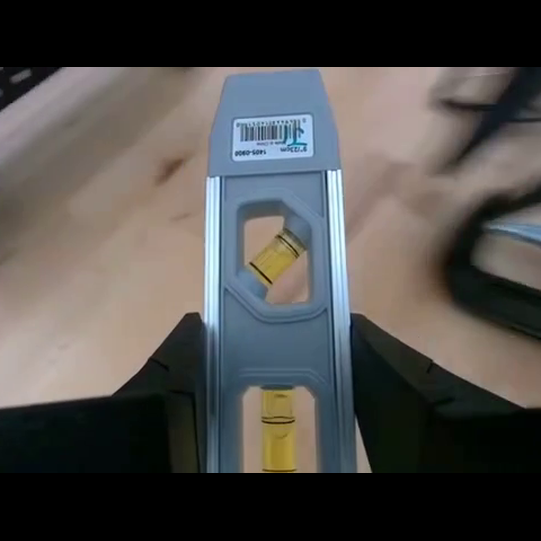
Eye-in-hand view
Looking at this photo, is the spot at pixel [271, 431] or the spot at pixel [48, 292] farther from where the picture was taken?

spot at pixel [48, 292]

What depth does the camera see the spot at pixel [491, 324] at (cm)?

23

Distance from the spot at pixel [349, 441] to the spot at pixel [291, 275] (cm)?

15

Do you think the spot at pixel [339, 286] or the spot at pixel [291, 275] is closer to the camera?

spot at pixel [339, 286]

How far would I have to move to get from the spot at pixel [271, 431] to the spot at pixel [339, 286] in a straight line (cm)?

5

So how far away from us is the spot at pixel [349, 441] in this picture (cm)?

9

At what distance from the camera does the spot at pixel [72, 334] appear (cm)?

22

